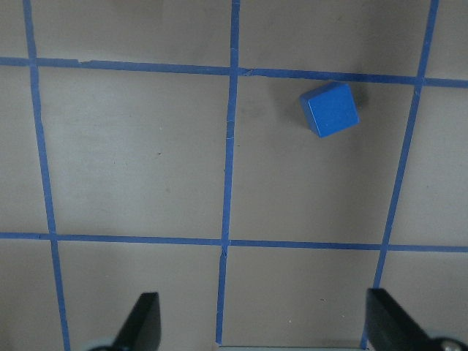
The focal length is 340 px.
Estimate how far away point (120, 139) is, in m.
0.443
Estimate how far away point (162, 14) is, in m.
0.399
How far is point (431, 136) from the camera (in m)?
0.453
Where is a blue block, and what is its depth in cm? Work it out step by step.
Position in the image: (329, 106)
Opposite edges: (322, 86), (338, 131)
Size in the image = sqrt((338 - 322)^2 + (131 - 86)^2) = 48 px
True size: about 5.7 cm
Distance from the camera = focal length * true size / size in the image = 340 * 5.7 / 48 = 40.4 cm
